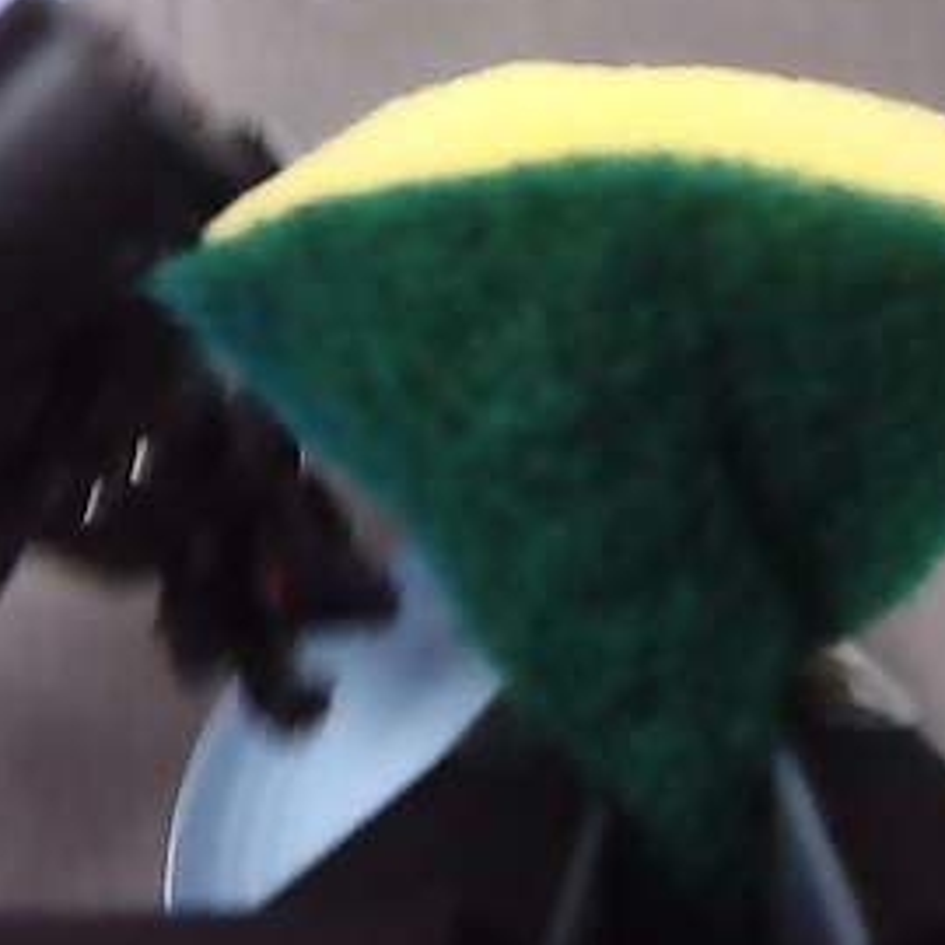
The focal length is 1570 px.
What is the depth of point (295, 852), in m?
0.492
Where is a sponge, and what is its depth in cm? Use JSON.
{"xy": [677, 348], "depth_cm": 8.8}
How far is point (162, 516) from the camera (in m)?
0.426
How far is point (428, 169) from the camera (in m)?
0.086
